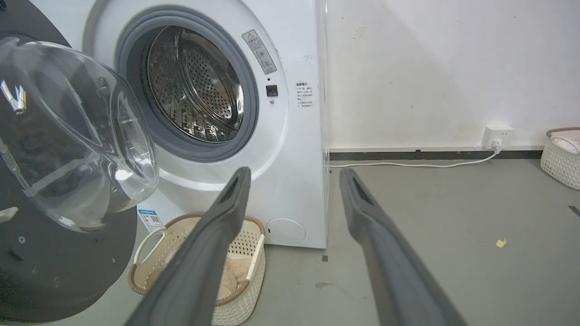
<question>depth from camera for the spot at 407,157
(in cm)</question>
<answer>approx. 99.9 cm</answer>
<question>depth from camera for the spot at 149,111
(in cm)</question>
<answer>approx. 56.6 cm</answer>
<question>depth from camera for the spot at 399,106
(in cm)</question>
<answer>approx. 90.4 cm</answer>
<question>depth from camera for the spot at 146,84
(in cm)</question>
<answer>approx. 55.7 cm</answer>
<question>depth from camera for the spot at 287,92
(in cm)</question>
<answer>approx. 43.6 cm</answer>
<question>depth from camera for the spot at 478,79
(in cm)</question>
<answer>approx. 80.4 cm</answer>
